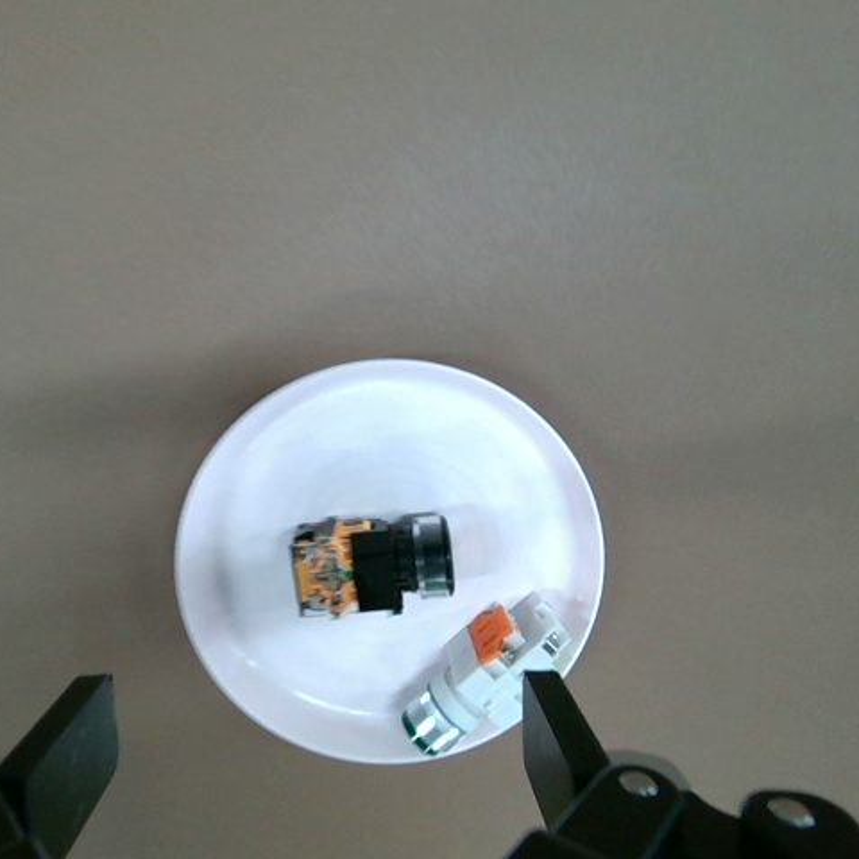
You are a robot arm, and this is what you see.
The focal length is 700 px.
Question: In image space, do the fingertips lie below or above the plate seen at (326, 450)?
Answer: The fingertips appear below the plate seen at (326, 450) in the photo.

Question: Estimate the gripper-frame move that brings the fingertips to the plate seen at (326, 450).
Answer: It's 0.004 metres to the left, 0.035 metres up and 0.147 metres forward in the gripper's frame.

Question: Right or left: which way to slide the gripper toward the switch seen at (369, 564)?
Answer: My answer: right.

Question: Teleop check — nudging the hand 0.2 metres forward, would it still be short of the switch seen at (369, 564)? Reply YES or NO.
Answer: NO

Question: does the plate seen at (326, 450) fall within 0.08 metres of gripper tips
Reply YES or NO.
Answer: NO

